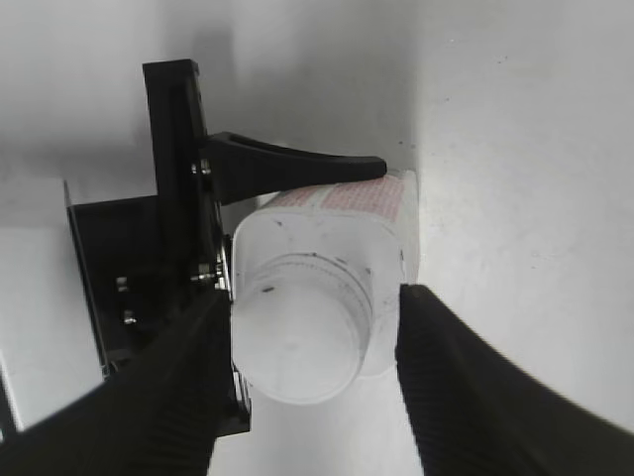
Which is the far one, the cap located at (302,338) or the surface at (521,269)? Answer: The surface at (521,269).
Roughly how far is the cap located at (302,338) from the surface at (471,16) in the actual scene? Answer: 6.1 in.
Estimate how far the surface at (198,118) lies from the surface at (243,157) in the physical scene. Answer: 1.2 in.
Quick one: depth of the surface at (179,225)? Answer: 6.9 in.
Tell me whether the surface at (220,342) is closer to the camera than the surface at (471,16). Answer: Yes.
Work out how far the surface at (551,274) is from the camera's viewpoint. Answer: 9.1 in.
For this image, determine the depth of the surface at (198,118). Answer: 7.6 in.
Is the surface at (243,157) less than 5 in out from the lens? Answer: No.
